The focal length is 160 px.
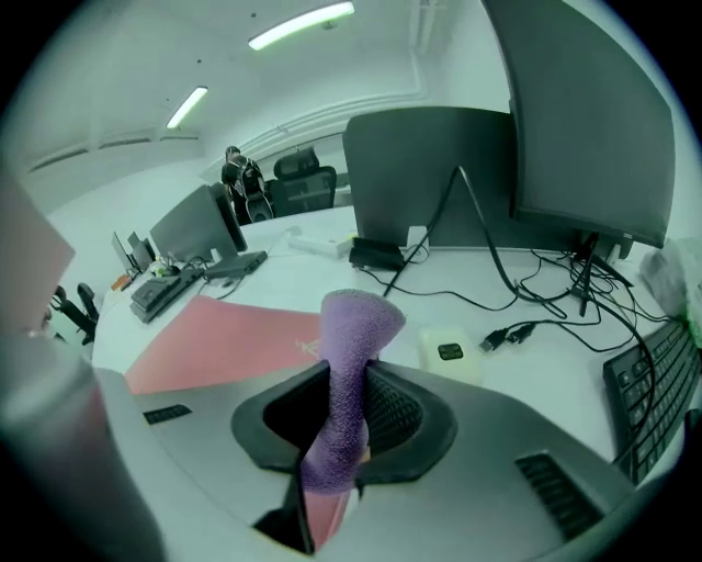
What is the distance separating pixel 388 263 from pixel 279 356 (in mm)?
214

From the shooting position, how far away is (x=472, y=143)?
17.5 cm

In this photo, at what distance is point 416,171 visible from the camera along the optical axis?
0.753ft

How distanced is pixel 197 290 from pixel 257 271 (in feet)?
0.654

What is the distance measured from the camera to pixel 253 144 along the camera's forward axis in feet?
8.203

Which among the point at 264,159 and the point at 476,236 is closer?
the point at 476,236

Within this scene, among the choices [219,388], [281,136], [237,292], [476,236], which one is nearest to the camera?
[219,388]

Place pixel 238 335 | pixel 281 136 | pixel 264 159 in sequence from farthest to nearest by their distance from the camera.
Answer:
pixel 264 159, pixel 281 136, pixel 238 335

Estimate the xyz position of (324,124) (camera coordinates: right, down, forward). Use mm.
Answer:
(-465, -2847, 2391)

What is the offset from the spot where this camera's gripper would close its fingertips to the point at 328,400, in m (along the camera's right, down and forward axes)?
(-0.005, 0.017, -0.023)

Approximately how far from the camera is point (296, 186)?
39.00 inches

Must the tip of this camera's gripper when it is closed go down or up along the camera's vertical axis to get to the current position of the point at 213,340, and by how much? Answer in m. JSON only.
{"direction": "down", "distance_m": 0.042}

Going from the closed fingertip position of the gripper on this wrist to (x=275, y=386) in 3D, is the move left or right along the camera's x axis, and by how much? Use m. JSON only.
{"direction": "left", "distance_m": 0.026}

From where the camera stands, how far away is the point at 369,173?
9.89 inches

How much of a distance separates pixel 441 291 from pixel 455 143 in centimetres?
22.9

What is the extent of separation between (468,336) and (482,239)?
0.207 metres

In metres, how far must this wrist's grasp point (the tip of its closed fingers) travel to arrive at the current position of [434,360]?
0.077

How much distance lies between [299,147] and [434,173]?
3.883m

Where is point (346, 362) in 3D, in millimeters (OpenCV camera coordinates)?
(-2, 48, 89)

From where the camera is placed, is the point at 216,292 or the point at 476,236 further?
the point at 216,292

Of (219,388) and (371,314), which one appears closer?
(219,388)

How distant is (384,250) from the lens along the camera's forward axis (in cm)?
27.6

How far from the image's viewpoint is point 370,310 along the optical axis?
10.2cm

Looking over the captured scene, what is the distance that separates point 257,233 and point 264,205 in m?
1.504

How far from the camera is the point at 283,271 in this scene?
358mm

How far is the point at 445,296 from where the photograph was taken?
21.0 cm

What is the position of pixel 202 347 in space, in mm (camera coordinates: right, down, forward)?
(-226, 105, 195)
